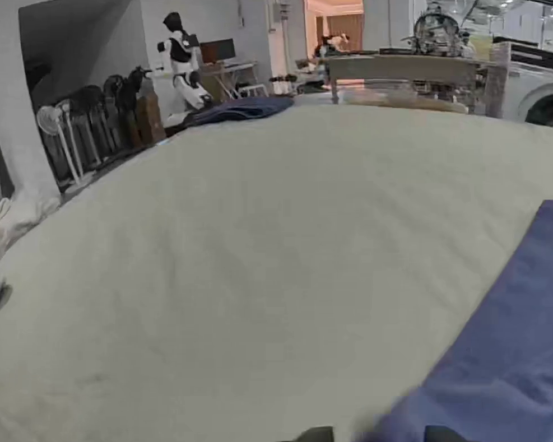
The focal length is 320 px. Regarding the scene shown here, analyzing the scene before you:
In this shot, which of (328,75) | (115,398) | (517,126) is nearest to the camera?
(115,398)

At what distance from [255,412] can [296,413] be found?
2.5cm

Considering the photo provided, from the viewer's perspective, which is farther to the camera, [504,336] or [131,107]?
[131,107]

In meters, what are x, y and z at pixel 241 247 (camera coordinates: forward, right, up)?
(0.320, -0.035, -0.025)

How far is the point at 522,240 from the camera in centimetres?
25.7

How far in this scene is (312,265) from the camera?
0.276 meters

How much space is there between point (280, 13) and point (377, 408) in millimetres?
6985

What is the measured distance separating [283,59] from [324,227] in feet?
21.750

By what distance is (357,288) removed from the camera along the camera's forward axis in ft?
0.792

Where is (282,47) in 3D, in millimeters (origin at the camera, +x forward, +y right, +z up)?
(5951, -98, 3448)

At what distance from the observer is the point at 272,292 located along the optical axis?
0.254 m

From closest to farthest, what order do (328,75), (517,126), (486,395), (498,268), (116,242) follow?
(486,395), (498,268), (116,242), (517,126), (328,75)

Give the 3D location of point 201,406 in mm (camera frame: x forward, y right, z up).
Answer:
(175, -53, -110)

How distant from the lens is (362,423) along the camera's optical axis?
146 millimetres

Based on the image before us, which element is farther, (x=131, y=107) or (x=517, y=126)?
(x=131, y=107)

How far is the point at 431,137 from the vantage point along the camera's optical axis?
0.599 metres

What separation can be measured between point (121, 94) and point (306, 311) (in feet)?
15.970

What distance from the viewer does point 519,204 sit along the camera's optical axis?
324 millimetres

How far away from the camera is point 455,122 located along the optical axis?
2.397 ft

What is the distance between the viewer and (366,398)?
15.9 cm

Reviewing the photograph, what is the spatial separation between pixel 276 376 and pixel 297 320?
0.049 m

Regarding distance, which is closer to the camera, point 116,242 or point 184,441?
point 184,441

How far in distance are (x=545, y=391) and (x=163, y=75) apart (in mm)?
4053
